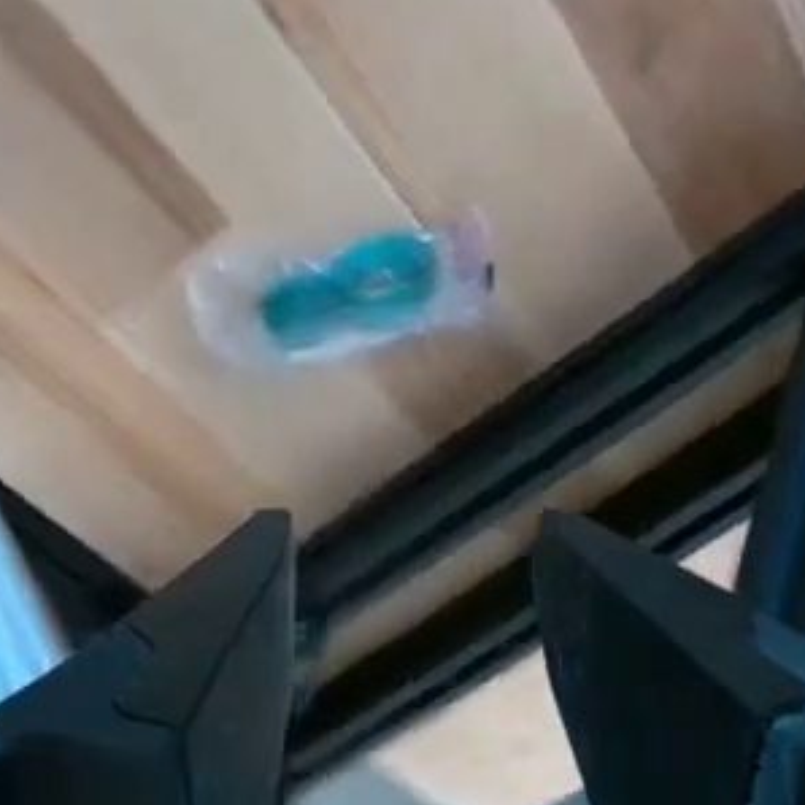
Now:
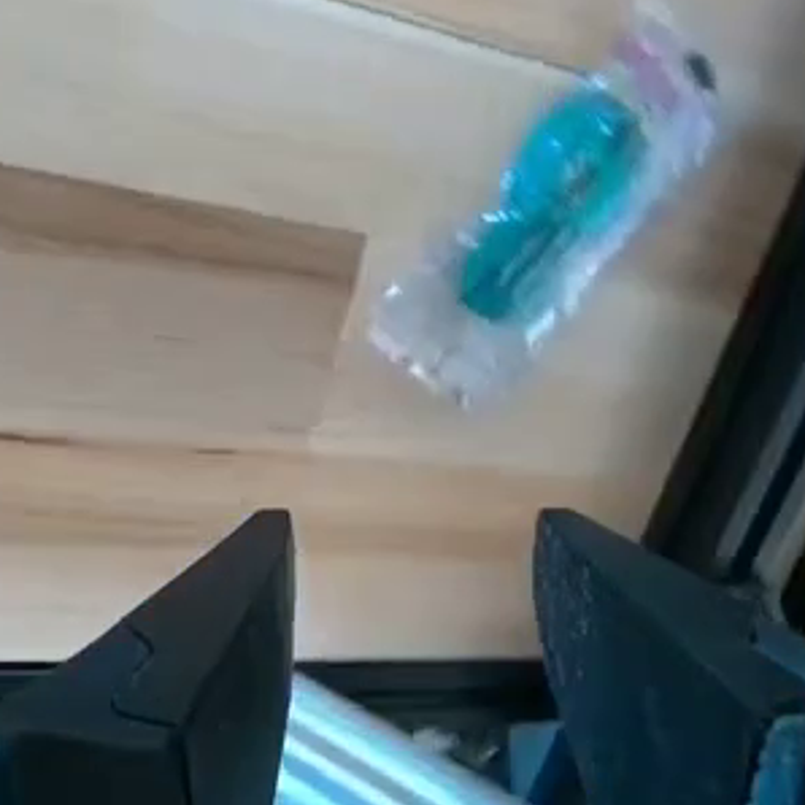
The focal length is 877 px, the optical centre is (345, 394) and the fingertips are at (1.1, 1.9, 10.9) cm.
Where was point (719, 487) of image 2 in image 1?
[355, 541]
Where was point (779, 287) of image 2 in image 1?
[460, 445]
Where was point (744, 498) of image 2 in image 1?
[357, 560]
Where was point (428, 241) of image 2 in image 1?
[266, 254]
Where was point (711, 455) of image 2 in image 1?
[362, 520]
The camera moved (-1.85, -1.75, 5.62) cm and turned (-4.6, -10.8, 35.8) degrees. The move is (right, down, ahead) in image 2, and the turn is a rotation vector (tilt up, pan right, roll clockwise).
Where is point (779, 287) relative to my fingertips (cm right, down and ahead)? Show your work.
In image 1: (460, 445)
Lens distortion: small
With the camera's turn undone = (460, 445) rotated by (4.6, 10.8, -35.8) degrees = (611, 247)
Parallax in x = 611 − 779 = -168 px
Pixels from centre = 611 − 345 = 266 px
Depth = (focal length × move right − pixels from centre × move ahead) ÷ parallax = (877 × (-1.85) − 266 × 5.62) ÷ (-168) = (-1622.45 − 1494.92) ÷ (-168) = -3117.37 ÷ (-168) = 18.6 cm
Right of the camera = (x − centre x) × depth ÷ focal length = (779 − 345) × 18.6 ÷ 877 = 9.2 cm
Down from the camera = (y − centre y) × depth ÷ focal length = (287 − 394) × 18.6 ÷ 877 = -2.3 cm
Offset = (right, down, depth) − fingertips = (9.2, -2.3, 18.6) − (1.1, 1.9, 10.9) = (8.1, -4.2, 7.7) cm
Is that point where the fingertips would close? no
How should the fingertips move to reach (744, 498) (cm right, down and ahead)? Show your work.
In image 1: (357, 560)
Lens distortion: small
With the camera's turn undone = (357, 560) rotated by (4.6, 10.8, -35.8) degrees = (589, 406)
Parallax in x = 589 − 744 = -155 px
Pixels from centre = 589 − 345 = 244 px
Depth = (focal length × move right − pixels from centre × move ahead) ÷ parallax = (877 × (-1.85) − 244 × 5.62) ÷ (-155) = (-1622.45 − 1371.28) ÷ (-155) = -2993.73 ÷ (-155) = 19.3 cm
Right of the camera = (x − centre x) × depth ÷ focal length = (744 − 345) × 19.3 ÷ 877 = 8.8 cm
Down from the camera = (y − centre y) × depth ÷ focal length = (498 − 394) × 19.3 ÷ 877 = 2.3 cm
Offset = (right, down, depth) − fingertips = (8.8, 2.3, 19.3) − (1.1, 1.9, 10.9) = (7.7, 0.4, 8.4) cm
Is that point where the fingertips would close? no
